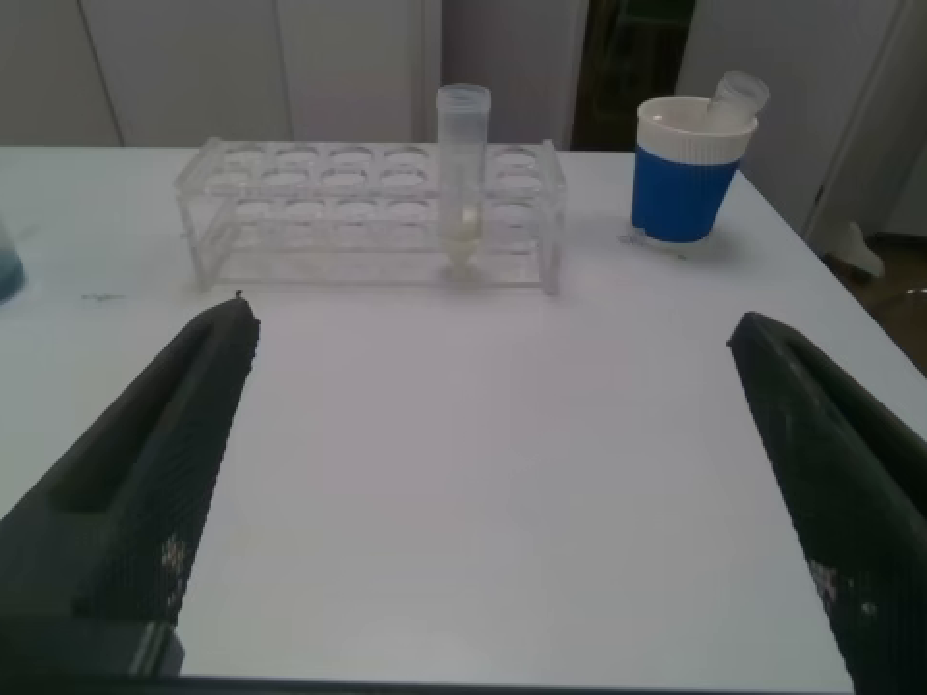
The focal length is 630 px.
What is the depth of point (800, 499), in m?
0.10
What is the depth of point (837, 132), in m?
1.41
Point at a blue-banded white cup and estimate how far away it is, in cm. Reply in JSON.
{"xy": [688, 157], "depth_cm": 40.7}
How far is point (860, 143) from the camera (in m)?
1.44
